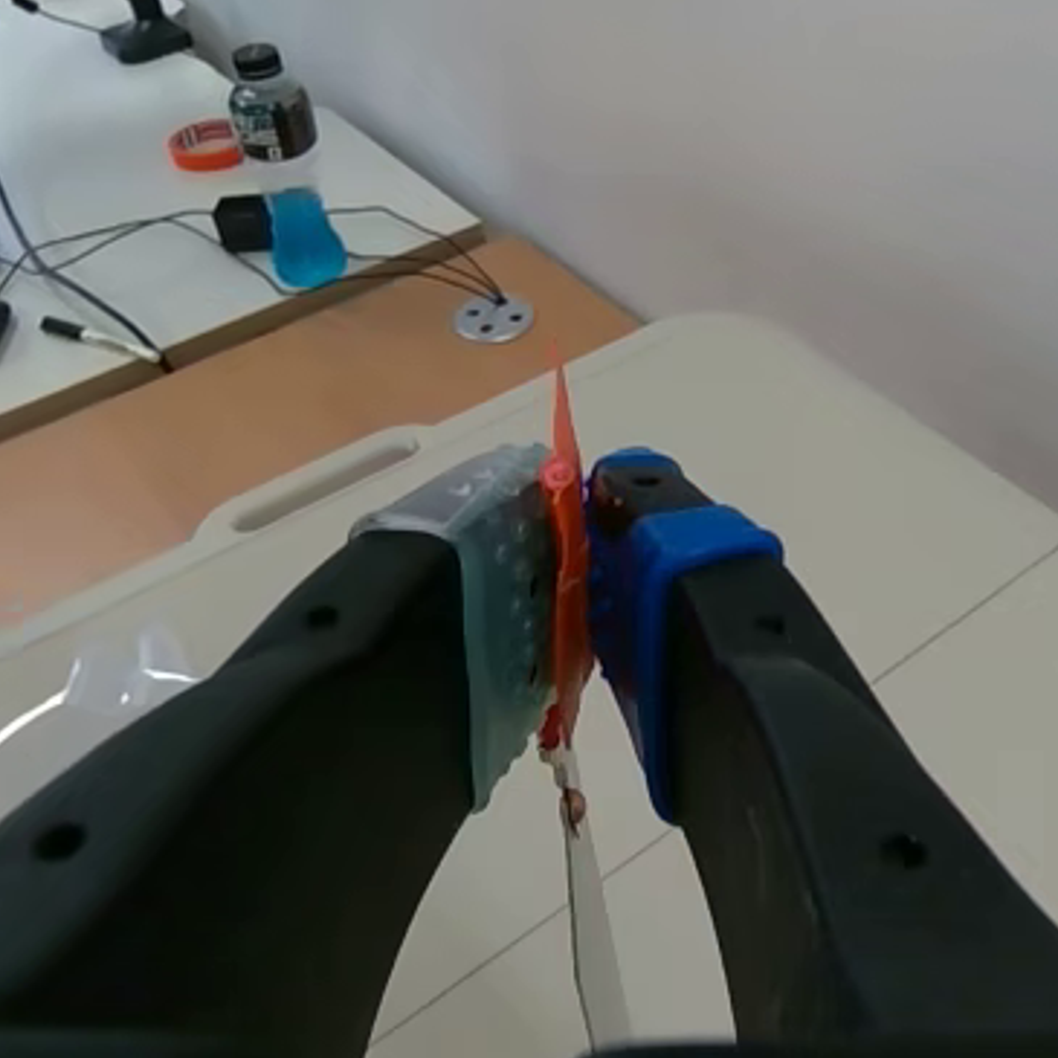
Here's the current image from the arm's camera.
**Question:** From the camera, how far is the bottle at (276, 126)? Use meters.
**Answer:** Estimated at 0.988 m.

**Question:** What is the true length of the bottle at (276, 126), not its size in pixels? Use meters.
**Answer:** I'd put the bottle at (276, 126) at 0.096 m.

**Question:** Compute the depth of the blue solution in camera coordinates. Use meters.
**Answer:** Somewhere near 1.083 m.

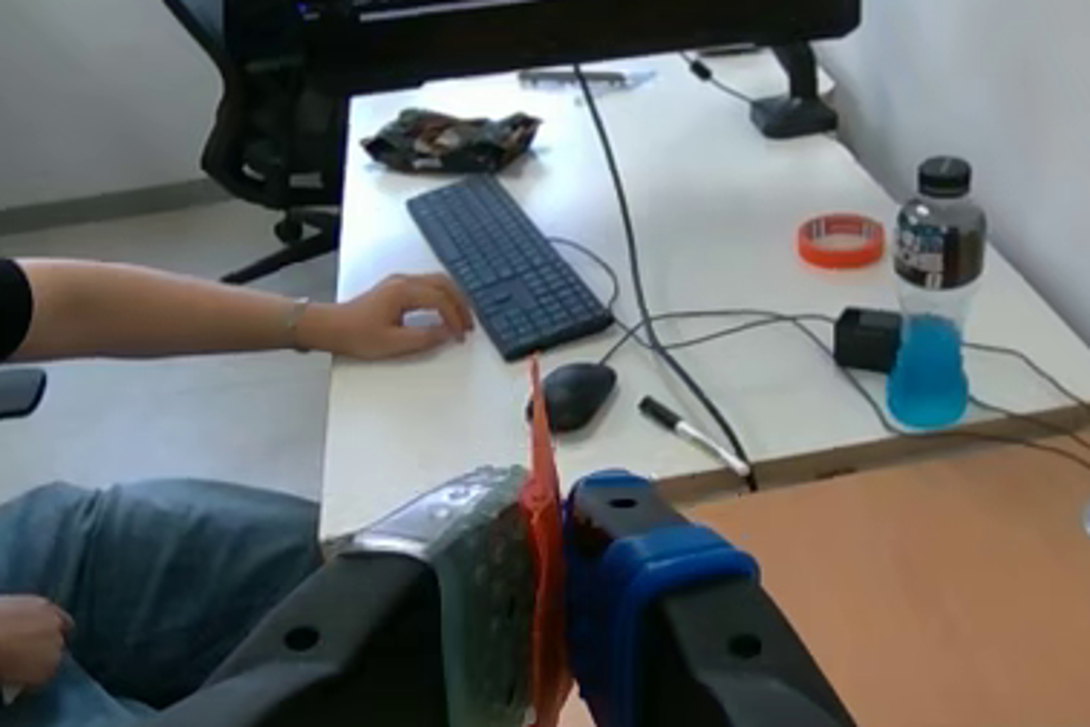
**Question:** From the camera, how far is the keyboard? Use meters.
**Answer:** Estimated at 1.170 m.

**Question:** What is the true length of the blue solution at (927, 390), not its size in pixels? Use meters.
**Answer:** I'd put the blue solution at (927, 390) at 0.095 m.

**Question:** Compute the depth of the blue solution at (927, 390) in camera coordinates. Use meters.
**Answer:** Somewhere near 0.949 m.

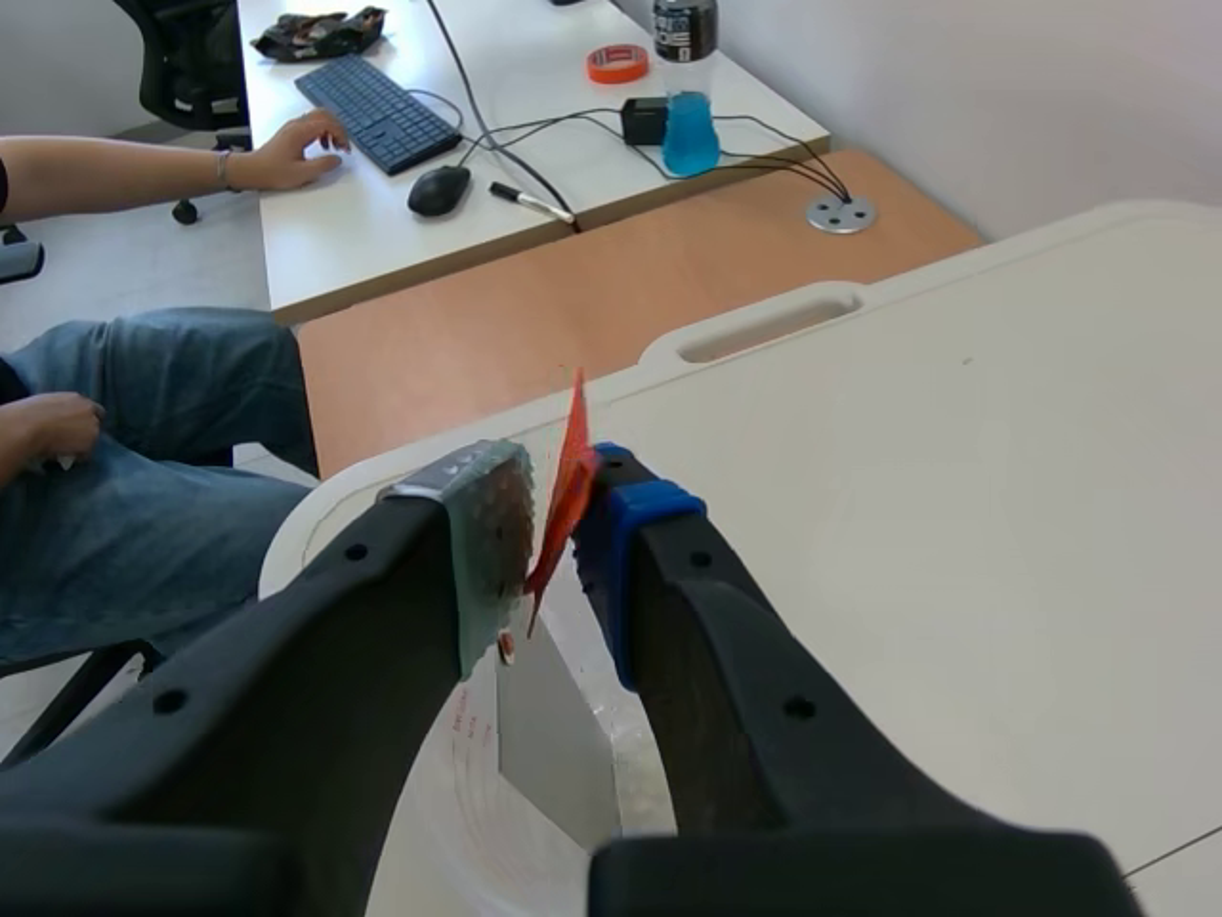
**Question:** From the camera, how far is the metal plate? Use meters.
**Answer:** Estimated at 0.819 m.

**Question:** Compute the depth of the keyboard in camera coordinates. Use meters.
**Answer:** Somewhere near 1.030 m.

